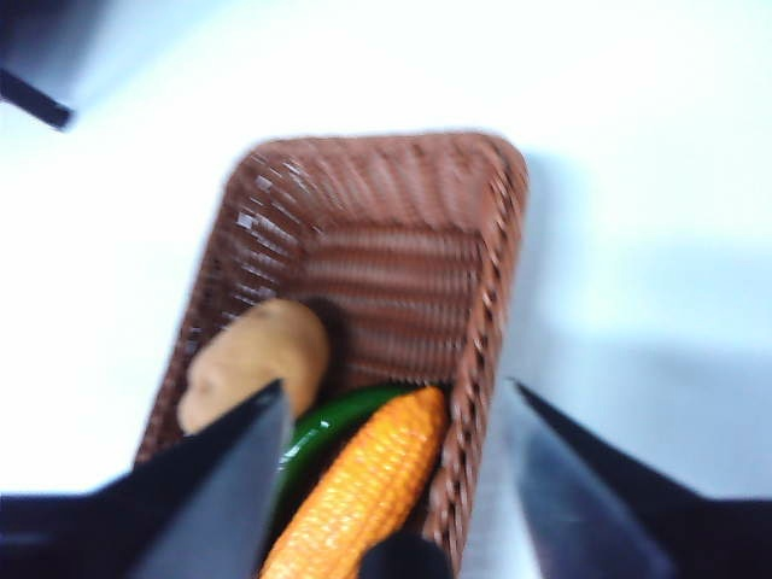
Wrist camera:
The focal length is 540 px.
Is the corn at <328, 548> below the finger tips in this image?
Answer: Yep.
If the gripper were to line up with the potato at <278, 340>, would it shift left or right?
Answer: Left, that's it.
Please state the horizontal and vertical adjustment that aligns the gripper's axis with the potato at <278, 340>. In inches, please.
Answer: The in-plane displacement from the gripper axis to the potato at <278, 340> amounts to 2.5 inches left and 2.4 inches down.
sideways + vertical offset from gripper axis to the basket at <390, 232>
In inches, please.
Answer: Move the gripper 0.2 inches left and 0.8 inches down.
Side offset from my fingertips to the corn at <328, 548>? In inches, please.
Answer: 0.4 inches left, roughly.
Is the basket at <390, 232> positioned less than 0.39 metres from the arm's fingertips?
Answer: Yep.
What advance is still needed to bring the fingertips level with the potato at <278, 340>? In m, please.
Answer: Approx. 0.158 metres.
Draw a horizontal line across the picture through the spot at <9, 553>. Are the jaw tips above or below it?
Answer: The jaw tips appear above the spot at <9, 553> in the picture.
